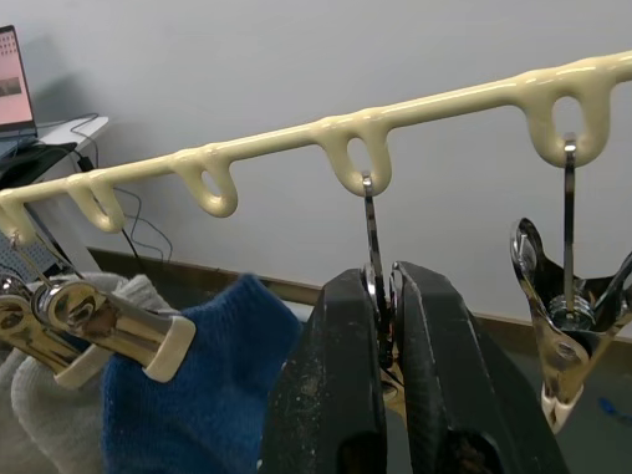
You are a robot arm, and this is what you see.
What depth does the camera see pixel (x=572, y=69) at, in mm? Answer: 94 mm
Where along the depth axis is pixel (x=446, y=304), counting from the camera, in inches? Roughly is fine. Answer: 3 in
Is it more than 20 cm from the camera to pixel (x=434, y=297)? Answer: no
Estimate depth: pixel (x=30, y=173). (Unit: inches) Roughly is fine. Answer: 37 in
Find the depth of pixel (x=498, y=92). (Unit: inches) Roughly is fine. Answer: 4 in
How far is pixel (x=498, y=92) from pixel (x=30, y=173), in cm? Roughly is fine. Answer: 102 cm
